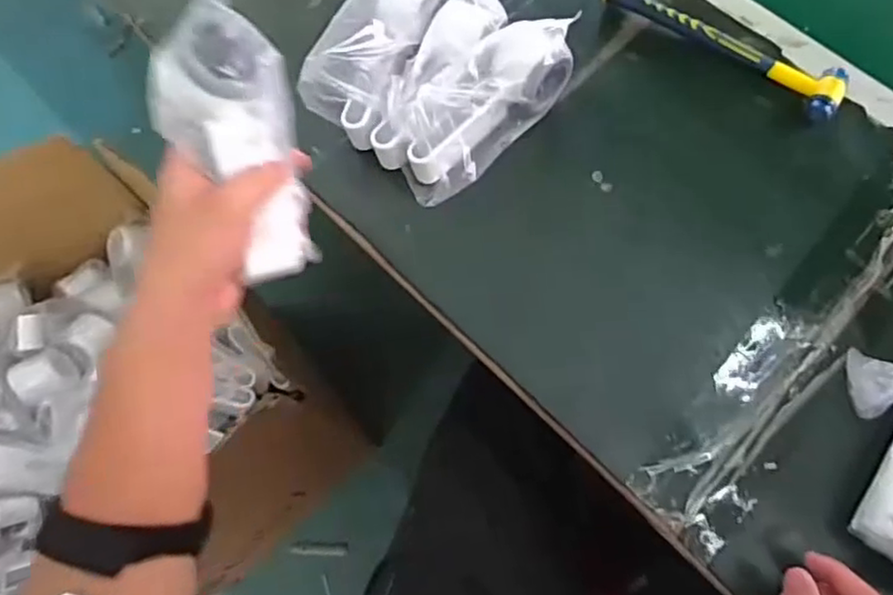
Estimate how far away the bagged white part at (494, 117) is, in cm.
56.7
